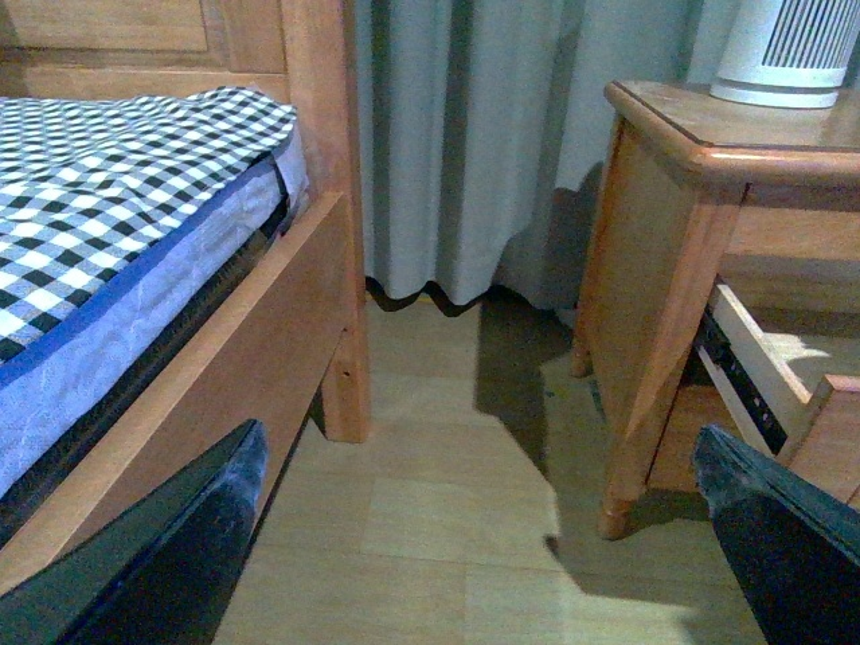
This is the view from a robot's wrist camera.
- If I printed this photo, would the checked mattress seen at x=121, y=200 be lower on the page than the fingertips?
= no
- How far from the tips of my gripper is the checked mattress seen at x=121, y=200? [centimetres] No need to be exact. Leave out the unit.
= 29
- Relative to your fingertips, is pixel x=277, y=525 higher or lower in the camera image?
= lower
